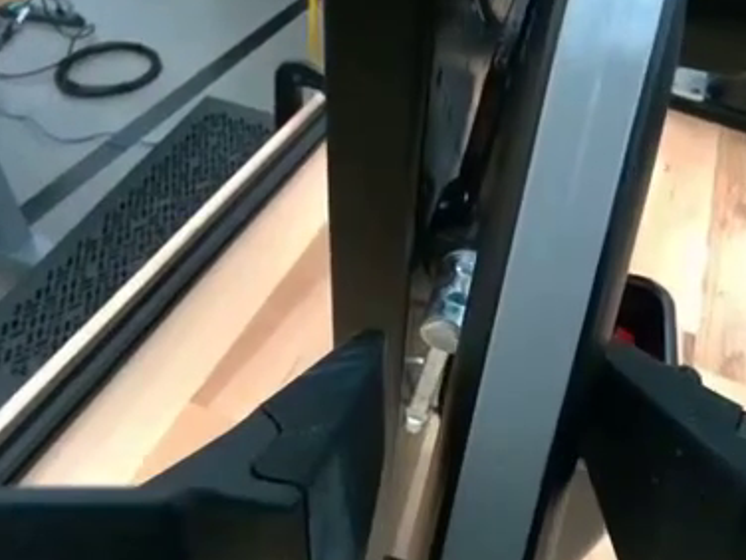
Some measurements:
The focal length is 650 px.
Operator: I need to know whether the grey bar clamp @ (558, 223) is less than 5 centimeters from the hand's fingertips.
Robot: yes
